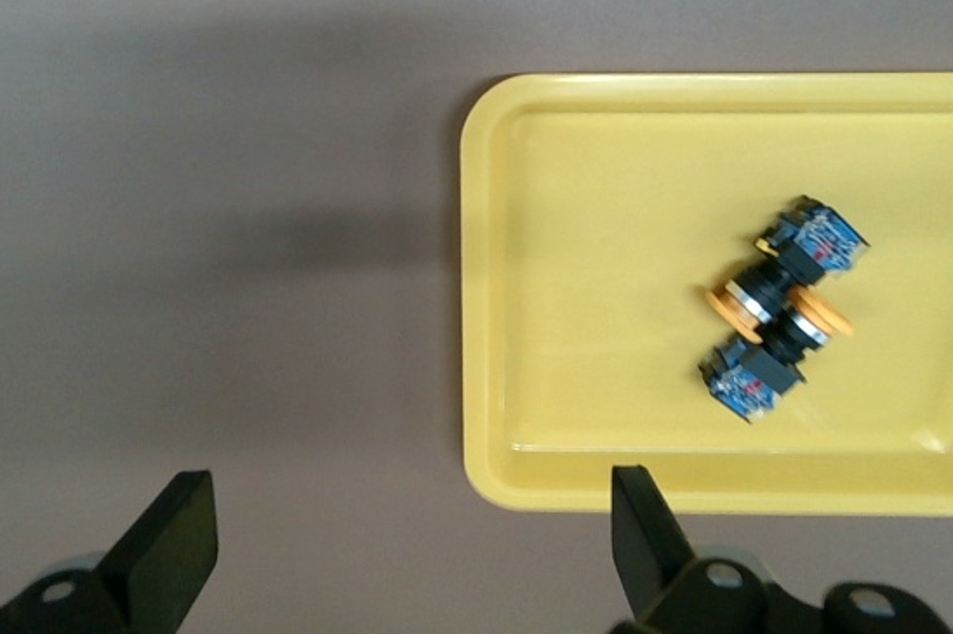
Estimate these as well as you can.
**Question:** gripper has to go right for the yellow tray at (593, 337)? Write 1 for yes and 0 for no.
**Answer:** 1

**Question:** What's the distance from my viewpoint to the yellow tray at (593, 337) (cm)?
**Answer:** approximately 40.4 cm

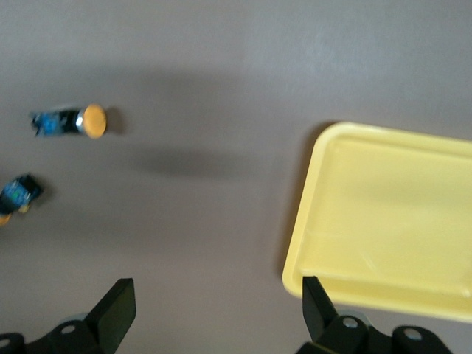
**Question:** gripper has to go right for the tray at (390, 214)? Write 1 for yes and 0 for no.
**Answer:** 1

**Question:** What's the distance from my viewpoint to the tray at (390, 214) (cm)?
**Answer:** approximately 40.4 cm

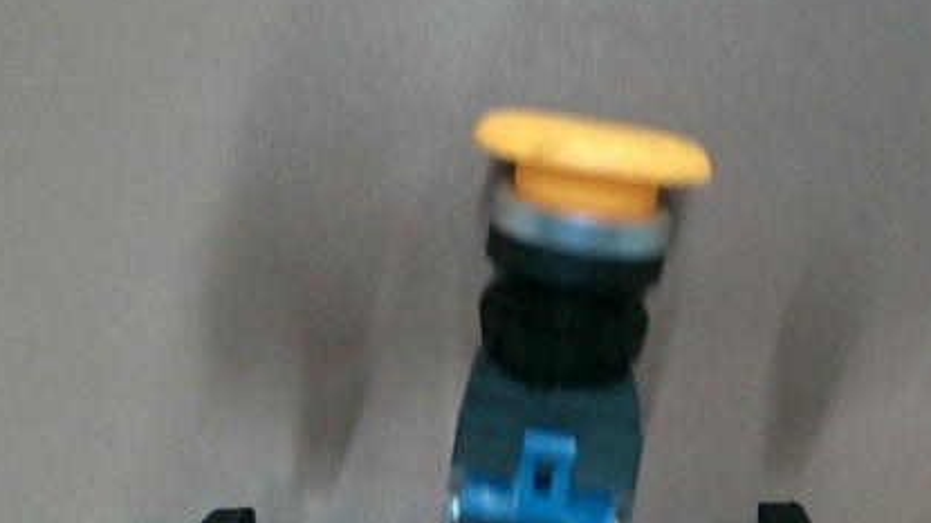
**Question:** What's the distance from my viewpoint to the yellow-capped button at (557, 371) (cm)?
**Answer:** approximately 13.6 cm

